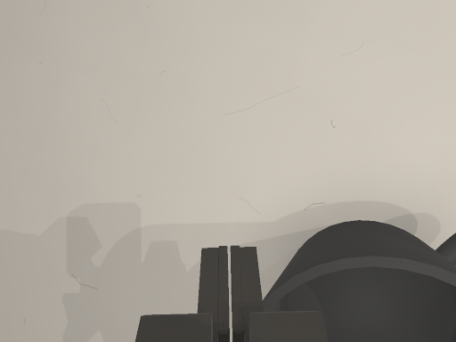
The mug at pixel x=371, y=290 is positioned to the gripper's right.
The forward distance from the fingertips along the tool axis to the point at x=436, y=223 is 0.07 meters.
Distance from the claw tips to the point at x=432, y=180 is estimated at 0.14 meters.
